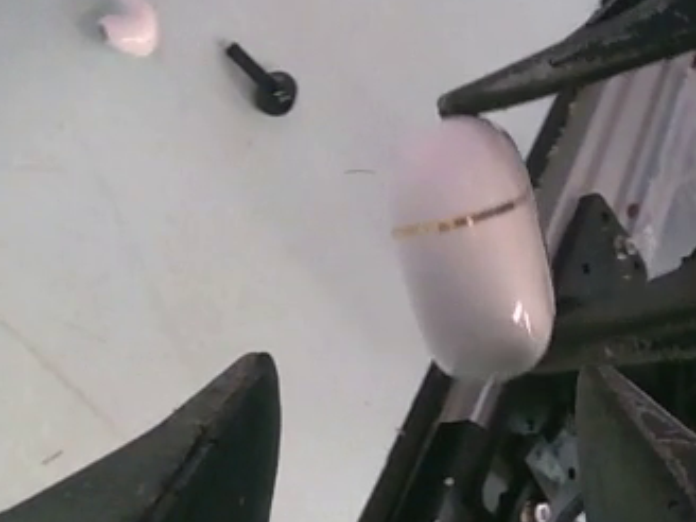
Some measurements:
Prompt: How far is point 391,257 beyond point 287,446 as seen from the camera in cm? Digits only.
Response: 5.6

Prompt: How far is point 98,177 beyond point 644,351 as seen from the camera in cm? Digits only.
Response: 14.2

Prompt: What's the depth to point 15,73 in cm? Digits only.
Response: 28.3

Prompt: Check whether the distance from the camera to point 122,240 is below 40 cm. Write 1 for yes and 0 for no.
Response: 1

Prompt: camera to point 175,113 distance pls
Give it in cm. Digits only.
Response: 32.1

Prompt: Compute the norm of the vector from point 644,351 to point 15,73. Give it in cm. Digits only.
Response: 21.0

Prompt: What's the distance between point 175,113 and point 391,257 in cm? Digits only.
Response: 11.3

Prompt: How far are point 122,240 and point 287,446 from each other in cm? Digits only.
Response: 9.4

